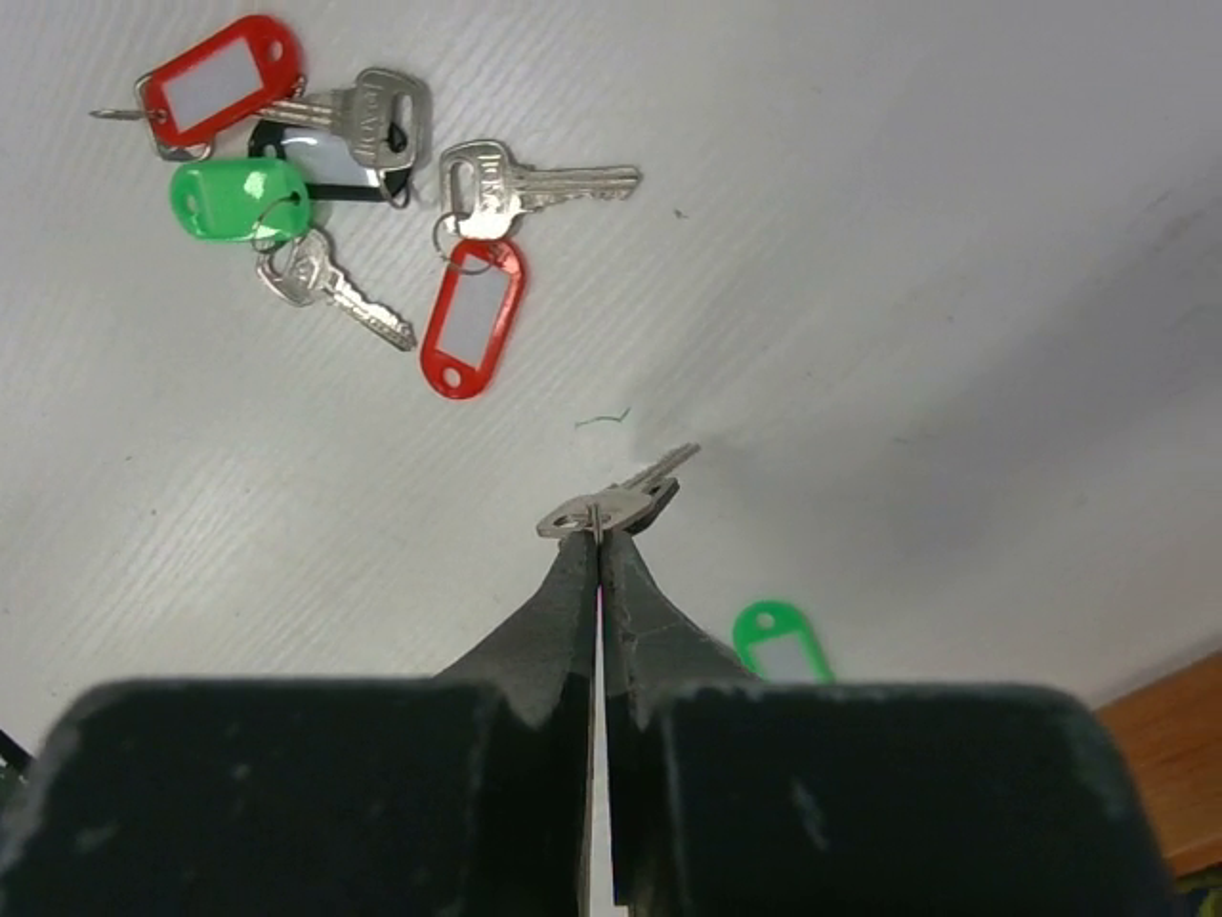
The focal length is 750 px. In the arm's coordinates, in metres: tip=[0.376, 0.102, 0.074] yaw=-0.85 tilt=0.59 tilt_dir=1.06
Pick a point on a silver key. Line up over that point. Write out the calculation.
Silver key: pixel (510, 190)
Where the gripper would land: (652, 447)
Offset right in the image ≈ -0.038 m
Offset up in the image ≈ 0.068 m
Image right, in the arm's axes = (cos(yaw), sin(yaw)) = (cos(-0.85), sin(-0.85)) = (0.660, -0.751)
Image up, in the arm's axes = (-sin(yaw), cos(yaw)) = (0.751, 0.660)
Move = offset right · image right + offset up · image up = -0.038 · (0.660, -0.751) + 0.068 · (0.751, 0.660) = (0.026, 0.073) m
Goal = tip + move = (0.376, 0.102) + (0.026, 0.073) = (0.402, 0.175) m
Distance to move = √(0.026² + 0.073²) = 0.077 m
Lined up before the move (within 0.02 m)? 0.077 ≥ 0.02, so no
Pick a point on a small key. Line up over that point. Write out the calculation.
Small key: pixel (358, 113)
Where the gripper would land: (652, 447)
Offset right in the image ≈ -0.079 m
Offset up in the image ≈ 0.087 m
Image right, in the arm's axes = (cos(yaw), sin(yaw)) = (cos(-0.85), sin(-0.85)) = (0.660, -0.751)
Image up, in the arm's axes = (-sin(yaw), cos(yaw)) = (0.751, 0.660)
Move = offset right · image right + offset up · image up = -0.079 · (0.660, -0.751) + 0.087 · (0.751, 0.660) = (0.013, 0.117) m
Goal = tip + move = (0.376, 0.102) + (0.013, 0.117) = (0.389, 0.219) m
Distance to move = √(0.013² + 0.117²) = 0.118 m
Lined up before the move (within 0.02 m)? 0.118 ≥ 0.02, so no
